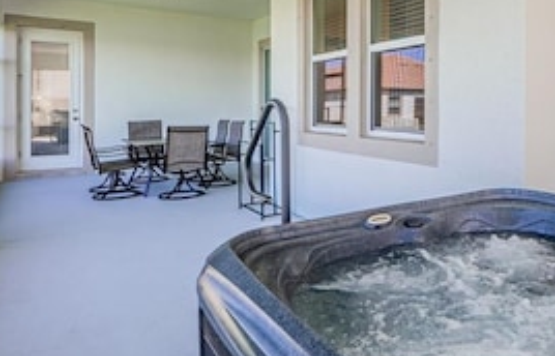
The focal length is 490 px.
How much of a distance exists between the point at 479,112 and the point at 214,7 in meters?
6.32

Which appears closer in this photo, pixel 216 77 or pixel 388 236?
pixel 388 236

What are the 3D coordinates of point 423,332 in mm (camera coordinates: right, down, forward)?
(437, 447, 1423)

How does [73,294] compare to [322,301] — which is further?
[73,294]

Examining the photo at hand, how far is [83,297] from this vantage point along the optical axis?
3147mm

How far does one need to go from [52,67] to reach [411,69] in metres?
6.40

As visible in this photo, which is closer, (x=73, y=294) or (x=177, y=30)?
(x=73, y=294)

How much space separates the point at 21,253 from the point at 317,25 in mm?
2879

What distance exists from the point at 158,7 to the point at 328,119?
15.9 feet

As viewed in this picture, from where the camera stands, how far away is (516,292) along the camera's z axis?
5.07ft

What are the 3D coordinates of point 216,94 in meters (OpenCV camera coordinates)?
(-0.92, -1.50, 8.93)

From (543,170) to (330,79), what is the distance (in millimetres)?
2520

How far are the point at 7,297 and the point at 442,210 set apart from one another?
244 centimetres

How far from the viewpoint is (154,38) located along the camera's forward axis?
846 centimetres

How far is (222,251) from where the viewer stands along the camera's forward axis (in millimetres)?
1519

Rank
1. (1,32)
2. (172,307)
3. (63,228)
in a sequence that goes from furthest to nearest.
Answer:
(1,32), (63,228), (172,307)

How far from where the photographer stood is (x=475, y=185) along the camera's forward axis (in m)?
2.65

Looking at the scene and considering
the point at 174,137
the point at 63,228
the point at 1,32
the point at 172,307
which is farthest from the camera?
the point at 1,32

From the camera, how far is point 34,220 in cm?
525

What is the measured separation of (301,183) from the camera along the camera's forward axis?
480 cm

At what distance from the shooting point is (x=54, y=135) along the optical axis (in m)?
8.28

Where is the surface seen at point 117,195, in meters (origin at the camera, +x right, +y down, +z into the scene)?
(-1.68, 0.14, 6.35)

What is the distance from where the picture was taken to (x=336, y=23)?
14.1 feet
